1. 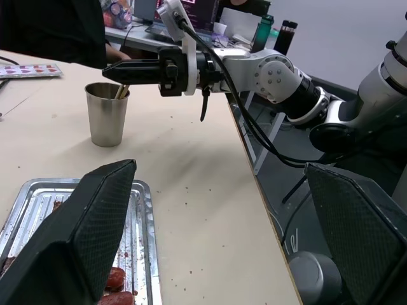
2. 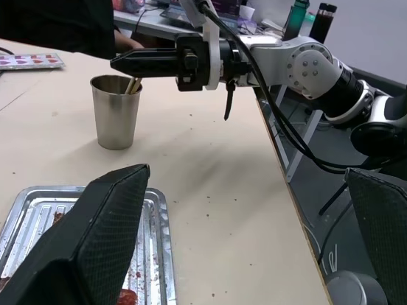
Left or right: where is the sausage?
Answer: left
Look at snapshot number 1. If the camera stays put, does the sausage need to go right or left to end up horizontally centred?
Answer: right
